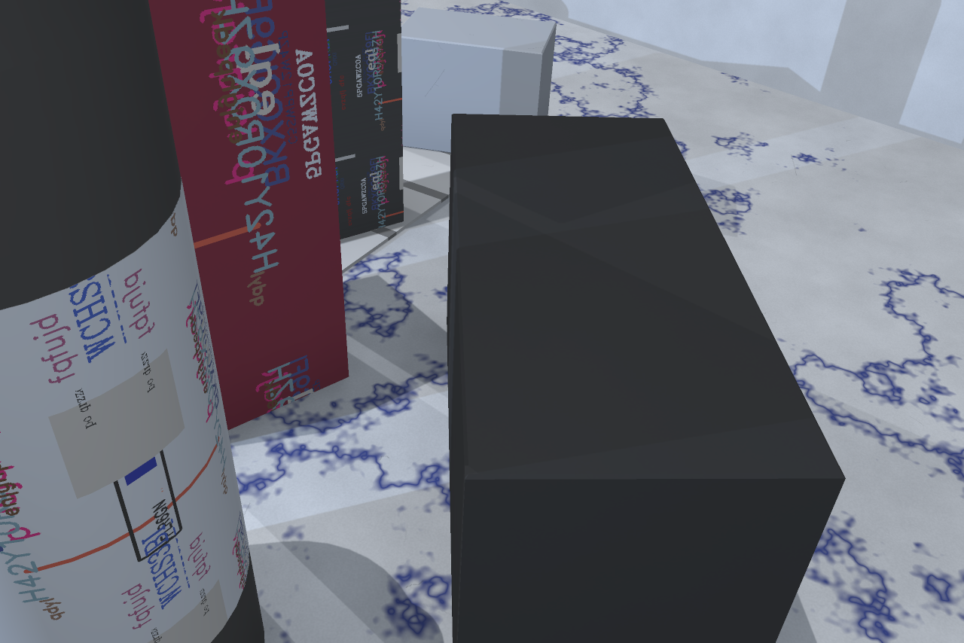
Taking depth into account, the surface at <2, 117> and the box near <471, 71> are 38 centimetres apart.
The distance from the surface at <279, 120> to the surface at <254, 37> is 3 centimetres.
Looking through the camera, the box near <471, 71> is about 48 centimetres away.
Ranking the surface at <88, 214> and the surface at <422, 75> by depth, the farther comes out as the surface at <422, 75>.
